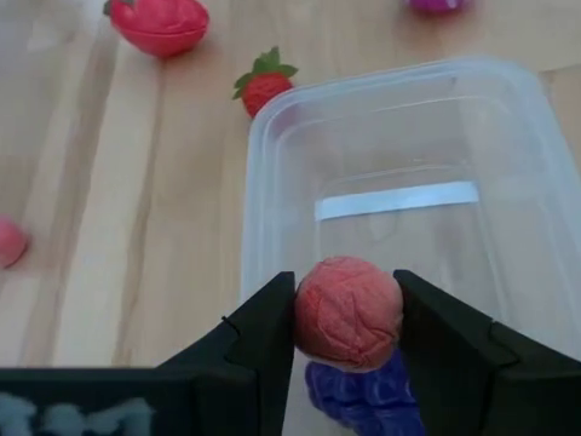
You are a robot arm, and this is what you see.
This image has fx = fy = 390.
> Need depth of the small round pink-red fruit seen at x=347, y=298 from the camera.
0.09 meters
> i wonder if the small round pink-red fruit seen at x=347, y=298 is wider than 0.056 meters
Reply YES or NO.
NO
